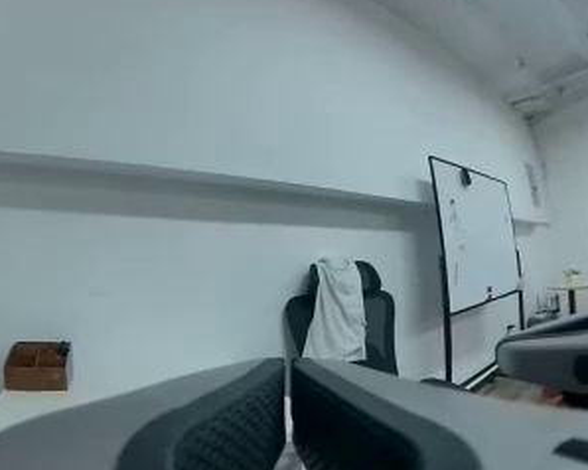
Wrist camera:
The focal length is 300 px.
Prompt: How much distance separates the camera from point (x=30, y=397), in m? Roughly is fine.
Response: Somewhere near 0.62 m.

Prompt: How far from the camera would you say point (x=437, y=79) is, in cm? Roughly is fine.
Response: Estimated at 221 cm.

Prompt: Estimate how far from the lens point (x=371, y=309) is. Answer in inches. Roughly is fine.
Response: Estimated at 54 in.

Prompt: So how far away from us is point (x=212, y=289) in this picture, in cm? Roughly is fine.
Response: Maybe 119 cm.

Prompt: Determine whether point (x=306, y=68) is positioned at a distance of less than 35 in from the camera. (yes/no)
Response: No.

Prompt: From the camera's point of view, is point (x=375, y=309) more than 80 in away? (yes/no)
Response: No.

